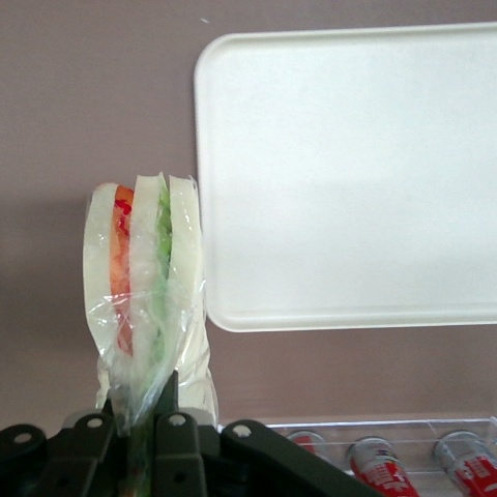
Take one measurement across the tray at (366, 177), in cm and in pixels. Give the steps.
Actual size ≈ 27.4 cm
Opposite edges: (361, 30), (371, 327)
Apparent size = √((371 − 361)² + (327 − 30)²) = 297 px
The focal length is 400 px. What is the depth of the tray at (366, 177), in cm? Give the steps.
Depth = focal length × actual size / apparent size = 400 × 27.4 / 297 = 36.9 cm
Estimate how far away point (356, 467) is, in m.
0.435
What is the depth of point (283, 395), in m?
0.436
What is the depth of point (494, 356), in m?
0.418
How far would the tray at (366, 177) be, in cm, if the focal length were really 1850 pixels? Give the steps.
Depth = focal length × actual size / apparent size = 1850 × 27.4 / 297 = 170.7 cm
